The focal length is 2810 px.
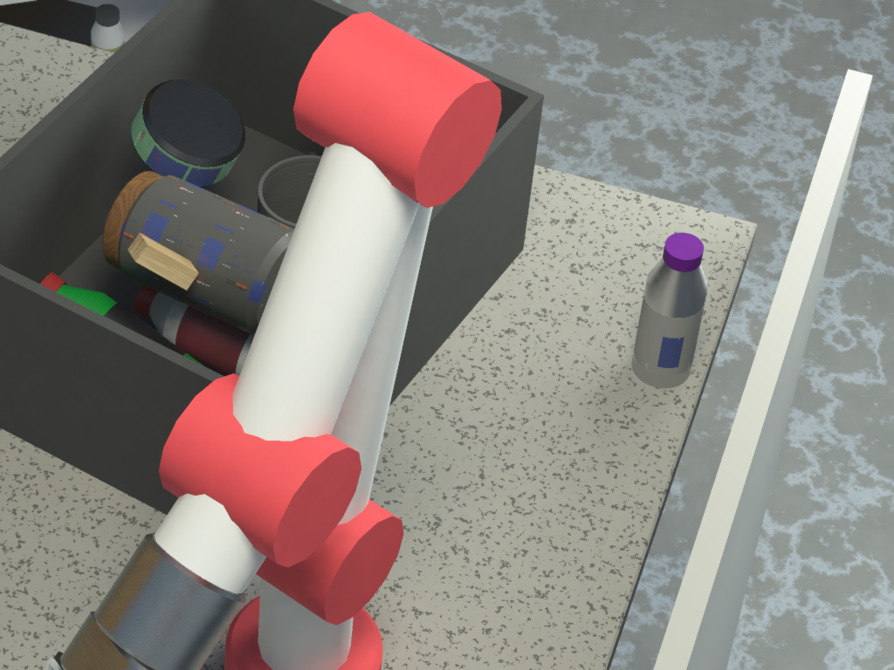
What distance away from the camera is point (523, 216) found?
227.9cm

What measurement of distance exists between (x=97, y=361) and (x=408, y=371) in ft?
0.918

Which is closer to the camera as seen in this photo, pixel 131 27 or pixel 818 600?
pixel 818 600

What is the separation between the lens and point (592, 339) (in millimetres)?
2251

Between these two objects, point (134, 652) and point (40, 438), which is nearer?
point (134, 652)

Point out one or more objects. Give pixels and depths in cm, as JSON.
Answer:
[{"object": "block", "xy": [162, 261], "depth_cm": 206.2}, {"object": "bottle", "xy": [670, 314], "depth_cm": 216.0}]

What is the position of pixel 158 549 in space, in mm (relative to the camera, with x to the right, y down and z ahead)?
(-175, 130, 1706)

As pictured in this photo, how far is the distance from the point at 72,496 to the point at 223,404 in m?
0.423

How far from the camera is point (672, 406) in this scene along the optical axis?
220.7 centimetres

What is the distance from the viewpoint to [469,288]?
2234 millimetres

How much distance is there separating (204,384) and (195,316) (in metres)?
0.200

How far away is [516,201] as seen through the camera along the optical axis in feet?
7.369

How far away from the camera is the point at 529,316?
2.263 m

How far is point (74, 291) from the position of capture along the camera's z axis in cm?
213.5

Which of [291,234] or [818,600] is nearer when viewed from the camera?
[291,234]

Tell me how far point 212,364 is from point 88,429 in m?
0.129

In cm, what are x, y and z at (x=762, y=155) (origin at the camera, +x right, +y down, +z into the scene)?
(40.7, -23.1, 362.0)

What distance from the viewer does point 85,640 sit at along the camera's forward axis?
1.736 meters
